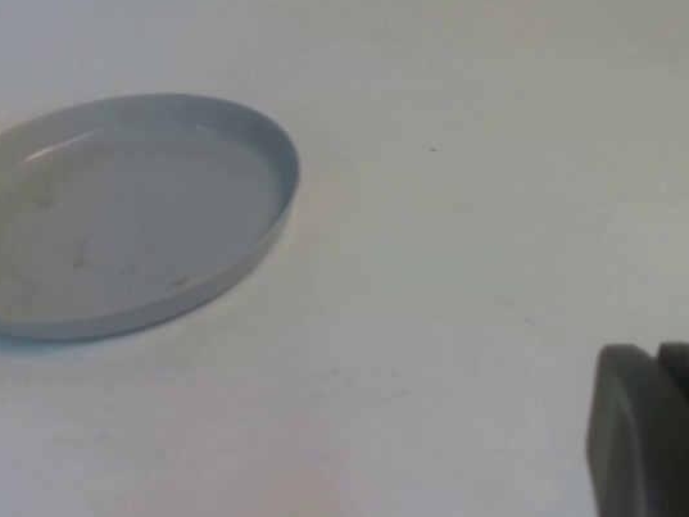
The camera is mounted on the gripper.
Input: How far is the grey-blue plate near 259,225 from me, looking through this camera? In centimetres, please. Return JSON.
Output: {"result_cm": 38.2}
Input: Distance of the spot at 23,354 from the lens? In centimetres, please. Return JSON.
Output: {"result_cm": 33.1}
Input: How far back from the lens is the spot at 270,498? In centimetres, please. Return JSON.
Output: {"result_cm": 26.9}
